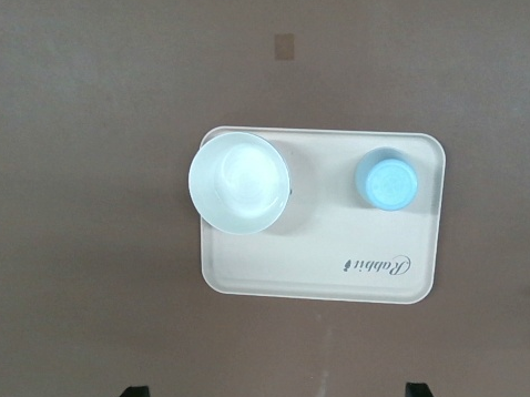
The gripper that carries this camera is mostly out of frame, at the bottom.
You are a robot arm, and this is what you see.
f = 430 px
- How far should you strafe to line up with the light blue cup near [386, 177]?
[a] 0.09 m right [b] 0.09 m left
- a
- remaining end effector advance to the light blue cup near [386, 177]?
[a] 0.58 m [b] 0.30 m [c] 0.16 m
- b
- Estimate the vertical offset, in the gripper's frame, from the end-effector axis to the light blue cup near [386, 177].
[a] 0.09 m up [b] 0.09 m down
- a
